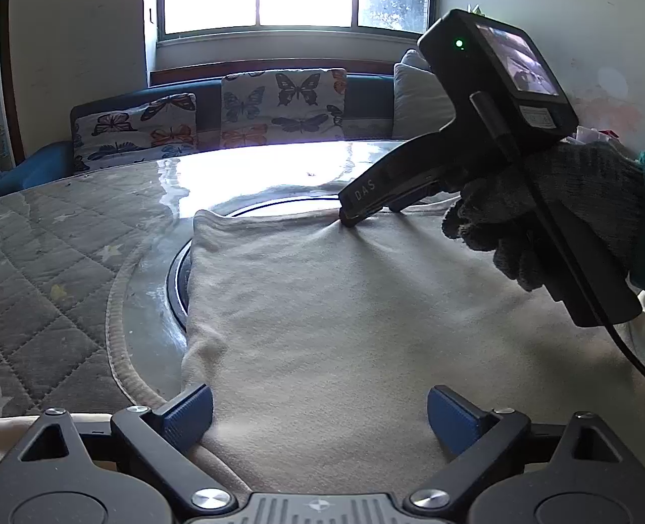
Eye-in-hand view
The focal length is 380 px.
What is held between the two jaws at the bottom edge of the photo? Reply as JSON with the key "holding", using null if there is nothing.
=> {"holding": null}
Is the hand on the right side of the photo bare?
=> No, it's gloved.
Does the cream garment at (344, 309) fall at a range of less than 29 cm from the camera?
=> Yes.
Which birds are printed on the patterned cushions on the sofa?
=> The cushions are printed with butterflies, not birds.
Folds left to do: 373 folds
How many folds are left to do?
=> There are 373 folds left to do.
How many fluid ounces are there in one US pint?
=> 16 fluid ounces
